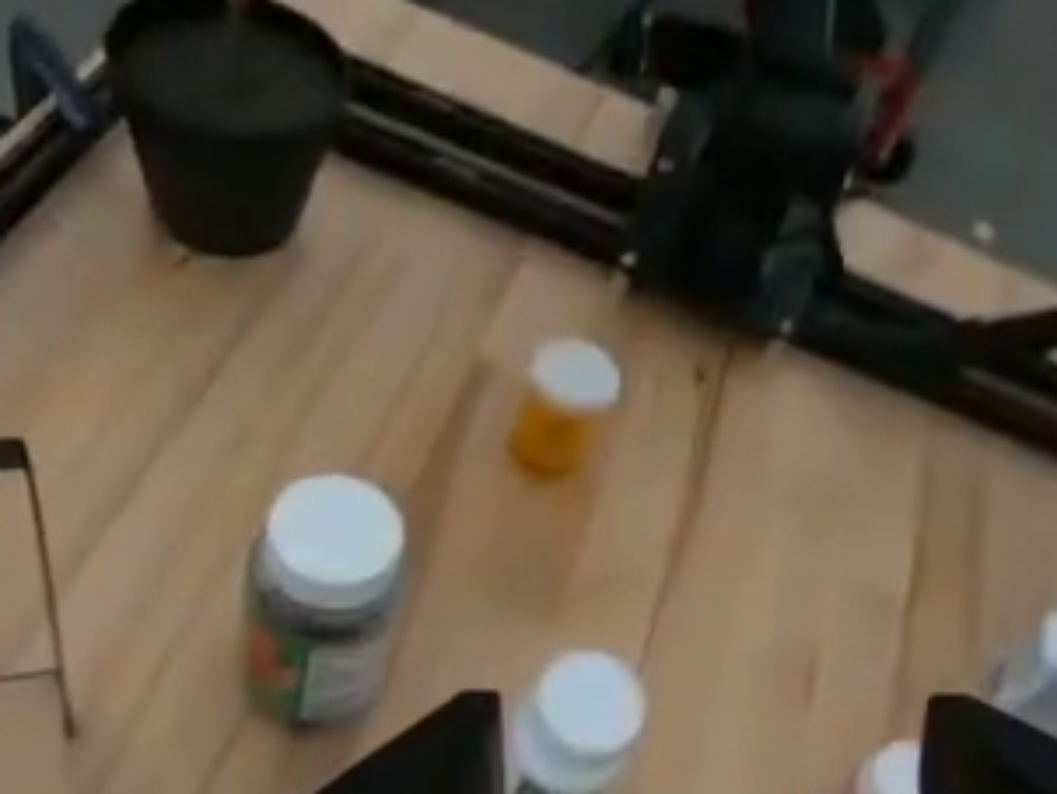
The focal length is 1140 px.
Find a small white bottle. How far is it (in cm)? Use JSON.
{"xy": [575, 725], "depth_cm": 43.1}
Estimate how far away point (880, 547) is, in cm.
66.5
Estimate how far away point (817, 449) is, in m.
0.695
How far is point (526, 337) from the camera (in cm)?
67.2
